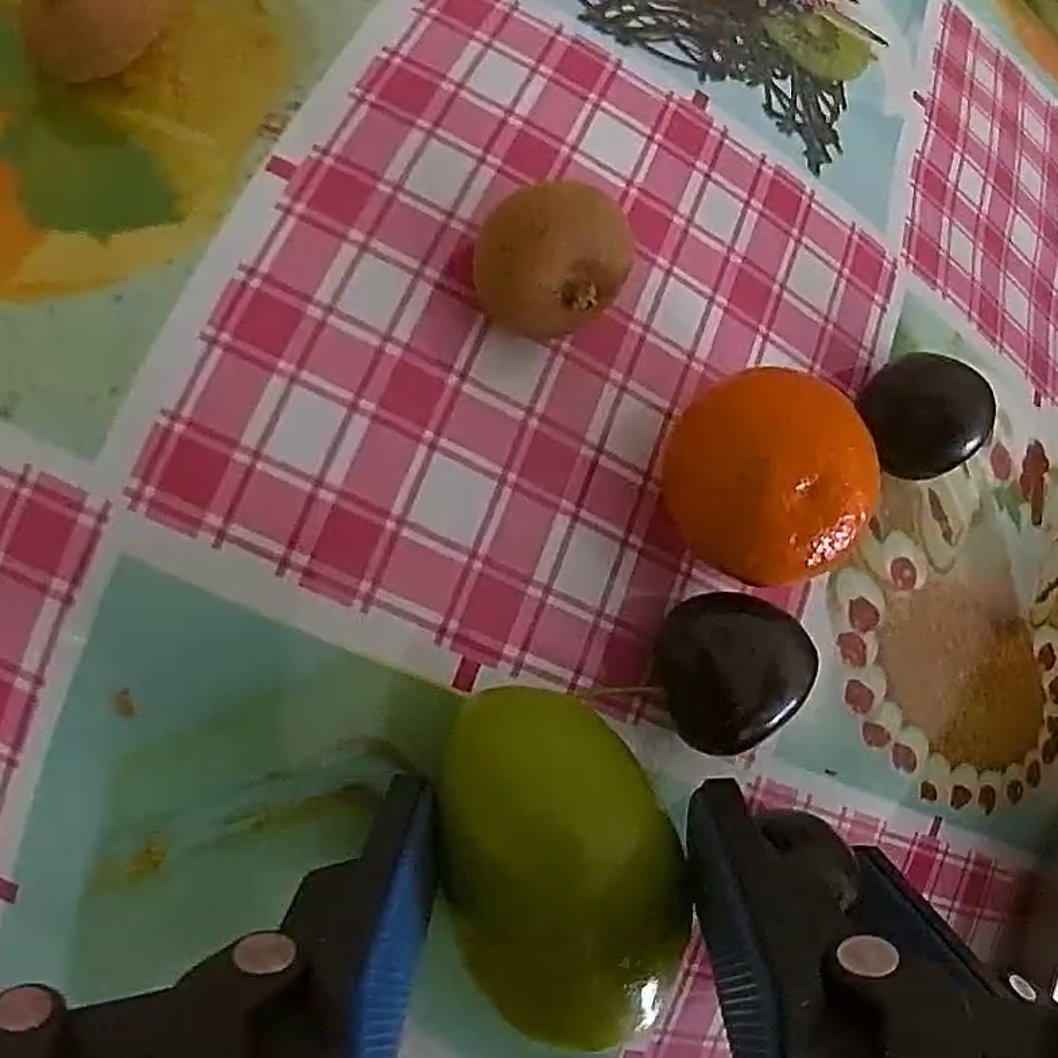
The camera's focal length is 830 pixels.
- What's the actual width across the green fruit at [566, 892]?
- Approximately 3.4 cm
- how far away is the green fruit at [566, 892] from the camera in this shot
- Approximately 10.4 cm
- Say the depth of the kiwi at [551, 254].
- Approximately 11.6 cm
